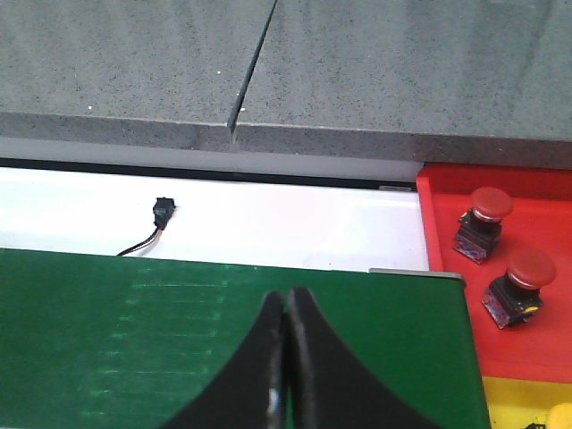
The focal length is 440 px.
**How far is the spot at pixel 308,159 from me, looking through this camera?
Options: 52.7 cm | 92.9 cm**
52.7 cm

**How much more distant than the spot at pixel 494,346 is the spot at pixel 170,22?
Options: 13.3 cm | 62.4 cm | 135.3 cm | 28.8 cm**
28.8 cm

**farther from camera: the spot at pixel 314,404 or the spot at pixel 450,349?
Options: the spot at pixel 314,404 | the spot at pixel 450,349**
the spot at pixel 450,349

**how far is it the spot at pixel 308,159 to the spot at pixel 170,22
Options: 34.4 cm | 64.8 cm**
34.4 cm

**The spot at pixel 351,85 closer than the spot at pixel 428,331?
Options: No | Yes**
No

